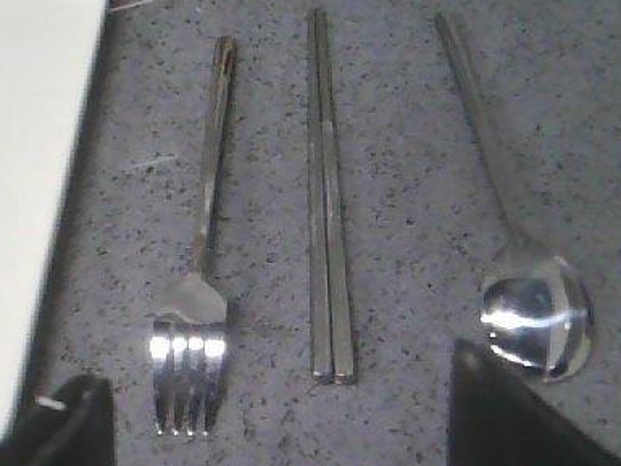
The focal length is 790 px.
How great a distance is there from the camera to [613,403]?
261 millimetres

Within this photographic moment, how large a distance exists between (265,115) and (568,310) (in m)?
0.141

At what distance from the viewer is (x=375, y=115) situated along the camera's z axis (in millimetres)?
333

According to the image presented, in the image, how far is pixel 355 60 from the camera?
35.2cm

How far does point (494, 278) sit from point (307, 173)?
0.082 metres

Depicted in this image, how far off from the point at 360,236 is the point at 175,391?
0.089 metres

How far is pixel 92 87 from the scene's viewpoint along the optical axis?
1.113 ft

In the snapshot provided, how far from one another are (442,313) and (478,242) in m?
0.034

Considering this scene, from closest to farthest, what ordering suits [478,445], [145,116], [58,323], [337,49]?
[478,445]
[58,323]
[145,116]
[337,49]

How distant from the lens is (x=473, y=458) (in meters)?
0.107

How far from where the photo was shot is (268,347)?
0.884 feet

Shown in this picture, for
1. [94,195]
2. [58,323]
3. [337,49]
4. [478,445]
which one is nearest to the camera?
[478,445]

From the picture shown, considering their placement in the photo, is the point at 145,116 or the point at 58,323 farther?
the point at 145,116

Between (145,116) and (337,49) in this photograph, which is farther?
(337,49)

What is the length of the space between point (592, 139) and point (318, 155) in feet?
0.365

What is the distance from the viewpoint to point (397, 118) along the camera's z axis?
0.332m

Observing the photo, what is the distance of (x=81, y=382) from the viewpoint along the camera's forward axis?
0.107 meters

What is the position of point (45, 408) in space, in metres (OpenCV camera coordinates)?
(-0.033, 0.022, 0.099)

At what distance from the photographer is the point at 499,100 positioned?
1.114 feet

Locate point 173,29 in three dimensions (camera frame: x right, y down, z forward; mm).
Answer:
(-63, -94, 362)

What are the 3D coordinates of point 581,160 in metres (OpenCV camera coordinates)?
(0.107, -0.029, 0.320)

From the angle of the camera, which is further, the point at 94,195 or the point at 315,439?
the point at 94,195

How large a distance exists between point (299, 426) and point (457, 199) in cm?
11.0
